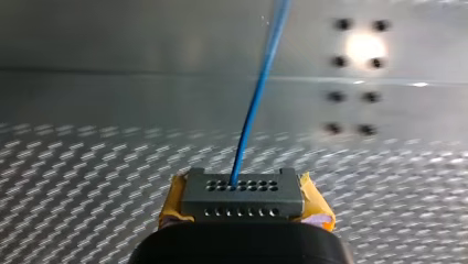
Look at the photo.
closer to camera: the surface at (x=181, y=58) or the grey connector located at (x=243, y=187)?
[a] the surface at (x=181, y=58) [b] the grey connector located at (x=243, y=187)
[b] the grey connector located at (x=243, y=187)
Give the depth of the surface at (x=243, y=59) relative to the camera.
[a] 15.2 centimeters [b] 28.3 centimeters [c] 8.2 centimeters
[b] 28.3 centimeters
Pick the nearer of the surface at (x=399, y=193) and the surface at (x=325, y=16).
[a] the surface at (x=399, y=193) [b] the surface at (x=325, y=16)
[b] the surface at (x=325, y=16)
